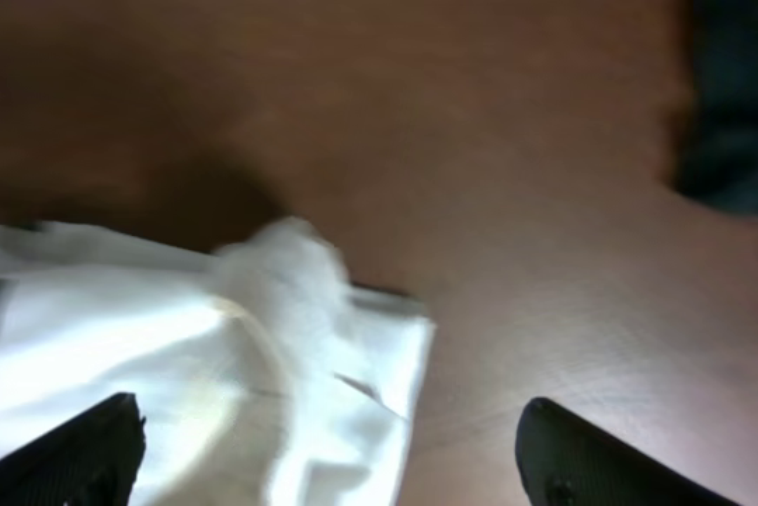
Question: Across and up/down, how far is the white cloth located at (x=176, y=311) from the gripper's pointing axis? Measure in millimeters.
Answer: left: 59 and down: 21

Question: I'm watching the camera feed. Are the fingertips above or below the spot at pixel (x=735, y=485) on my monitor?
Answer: above

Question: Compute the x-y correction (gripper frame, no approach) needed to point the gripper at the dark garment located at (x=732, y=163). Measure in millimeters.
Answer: right: 172 and up: 25

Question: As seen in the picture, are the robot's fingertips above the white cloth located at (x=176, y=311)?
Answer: no

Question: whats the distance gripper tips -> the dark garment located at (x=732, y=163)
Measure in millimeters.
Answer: 213

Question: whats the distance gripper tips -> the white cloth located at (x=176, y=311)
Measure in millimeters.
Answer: 97

